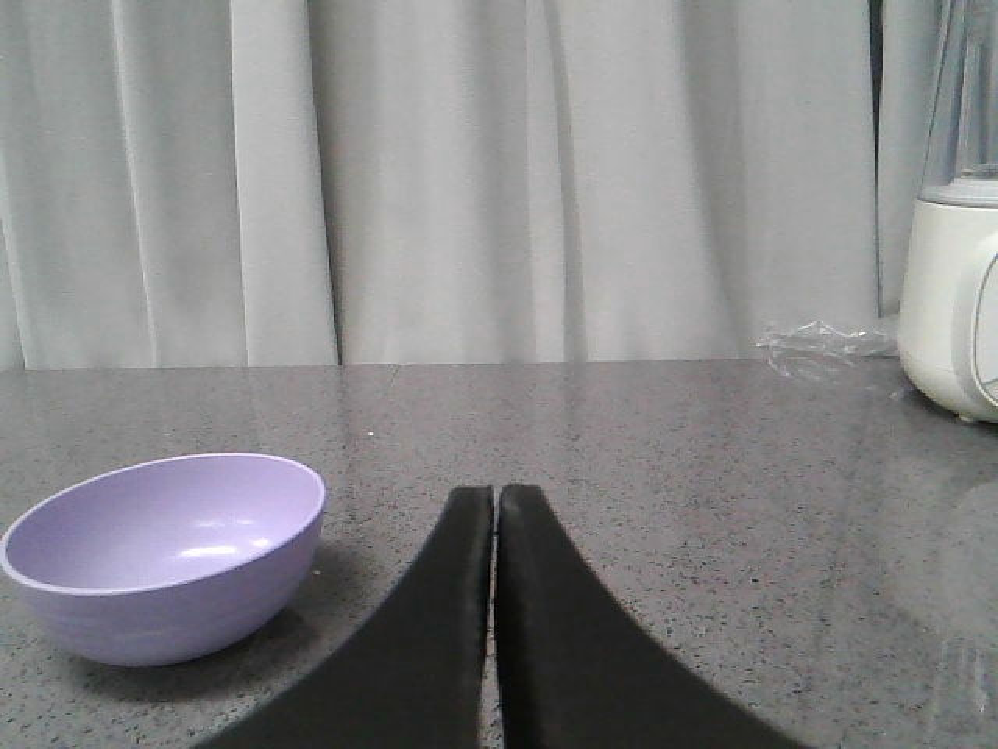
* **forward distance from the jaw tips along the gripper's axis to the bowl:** 22 cm.
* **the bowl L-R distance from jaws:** Left by 17 cm.
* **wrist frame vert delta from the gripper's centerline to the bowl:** Down by 16 cm.
